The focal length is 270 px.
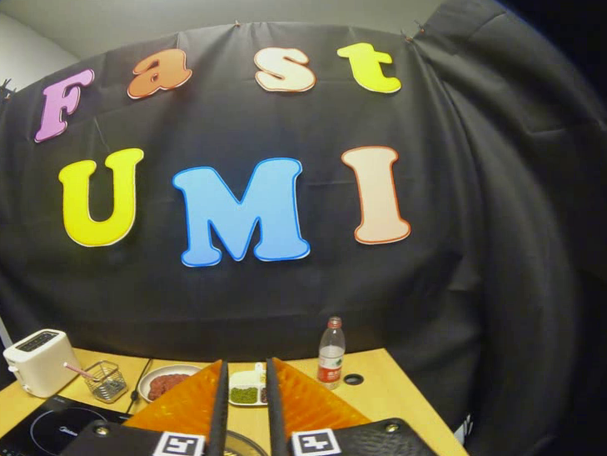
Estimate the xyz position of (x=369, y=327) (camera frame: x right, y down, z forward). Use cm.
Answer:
(21.2, 32.9, 74.5)

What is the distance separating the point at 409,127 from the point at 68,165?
1.135 m

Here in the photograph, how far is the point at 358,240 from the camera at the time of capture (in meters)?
0.744

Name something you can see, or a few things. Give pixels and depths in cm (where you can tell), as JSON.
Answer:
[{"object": "divided dish", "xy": [247, 393], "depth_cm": 52.4}, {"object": "wire basket", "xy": [106, 379]}, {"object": "white toaster", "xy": [41, 361], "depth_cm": 32.0}, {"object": "bottle", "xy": [330, 353], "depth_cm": 56.6}, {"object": "cooktop", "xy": [53, 432]}]

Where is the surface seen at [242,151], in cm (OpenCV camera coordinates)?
(-16.1, -24.7, 71.1)

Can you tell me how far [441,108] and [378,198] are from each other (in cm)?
48.3

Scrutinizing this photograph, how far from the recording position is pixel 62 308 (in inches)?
22.75

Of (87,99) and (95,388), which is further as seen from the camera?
(87,99)

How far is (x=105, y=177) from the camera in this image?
63.6 centimetres

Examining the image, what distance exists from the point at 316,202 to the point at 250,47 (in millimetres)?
674

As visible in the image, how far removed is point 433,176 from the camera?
781 mm

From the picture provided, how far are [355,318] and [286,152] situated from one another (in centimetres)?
57.5

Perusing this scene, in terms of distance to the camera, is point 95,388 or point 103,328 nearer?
point 95,388

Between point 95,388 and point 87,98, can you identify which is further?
point 87,98

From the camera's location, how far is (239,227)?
0.702 meters

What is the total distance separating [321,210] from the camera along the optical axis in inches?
28.99

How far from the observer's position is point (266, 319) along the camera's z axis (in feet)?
2.311

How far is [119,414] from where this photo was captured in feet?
1.049
